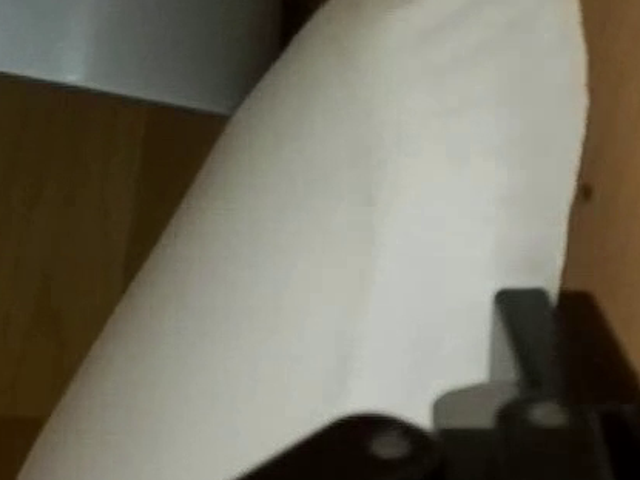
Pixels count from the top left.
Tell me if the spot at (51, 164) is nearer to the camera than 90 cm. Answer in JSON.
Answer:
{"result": true}
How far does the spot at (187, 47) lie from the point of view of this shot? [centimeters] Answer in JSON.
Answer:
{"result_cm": 26.7}
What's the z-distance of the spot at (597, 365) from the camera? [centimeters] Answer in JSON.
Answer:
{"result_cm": 13.7}
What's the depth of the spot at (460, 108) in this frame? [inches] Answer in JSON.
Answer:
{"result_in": 7.2}
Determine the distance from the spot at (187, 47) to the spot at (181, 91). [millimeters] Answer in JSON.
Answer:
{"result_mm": 11}
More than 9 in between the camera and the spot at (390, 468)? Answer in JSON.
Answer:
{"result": false}
